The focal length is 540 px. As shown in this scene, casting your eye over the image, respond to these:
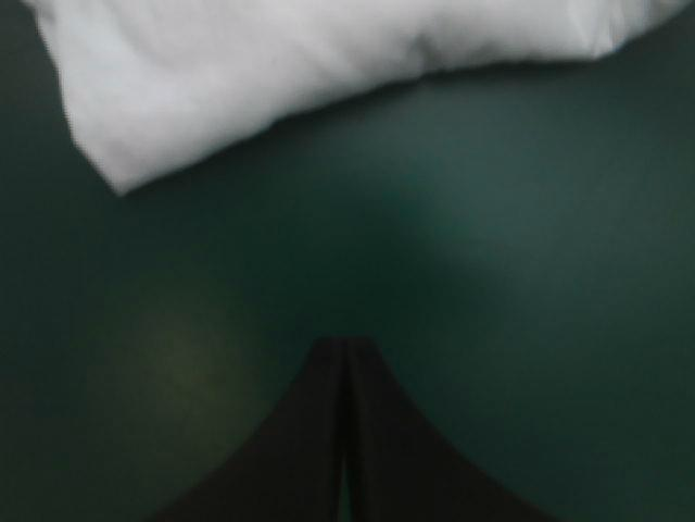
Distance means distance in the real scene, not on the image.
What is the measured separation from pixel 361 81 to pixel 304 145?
33mm

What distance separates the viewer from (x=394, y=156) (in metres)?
0.21

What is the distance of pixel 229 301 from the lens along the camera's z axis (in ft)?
0.73

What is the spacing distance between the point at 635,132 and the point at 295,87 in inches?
5.00

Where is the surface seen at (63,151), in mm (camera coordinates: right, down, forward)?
(-115, -34, 224)

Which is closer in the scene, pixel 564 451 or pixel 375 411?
pixel 375 411

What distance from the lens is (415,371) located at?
0.22 m

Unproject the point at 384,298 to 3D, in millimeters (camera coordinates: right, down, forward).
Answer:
(17, 26, 215)

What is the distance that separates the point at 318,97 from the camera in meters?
0.21

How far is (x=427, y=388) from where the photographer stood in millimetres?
216

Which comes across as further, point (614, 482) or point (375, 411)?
point (614, 482)

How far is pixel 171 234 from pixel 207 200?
2.1 cm

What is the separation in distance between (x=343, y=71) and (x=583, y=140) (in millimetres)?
93

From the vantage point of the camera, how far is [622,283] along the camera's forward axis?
0.670 ft

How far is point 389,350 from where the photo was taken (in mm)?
217

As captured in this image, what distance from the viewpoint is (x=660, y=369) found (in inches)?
8.09

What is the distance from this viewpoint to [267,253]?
21.9 centimetres

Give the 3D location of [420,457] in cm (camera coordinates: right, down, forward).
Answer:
(1.0, 3.0, 7.3)

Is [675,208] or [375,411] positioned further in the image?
[675,208]

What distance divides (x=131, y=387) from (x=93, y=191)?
8.4 cm

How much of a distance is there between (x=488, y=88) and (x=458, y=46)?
1.9cm
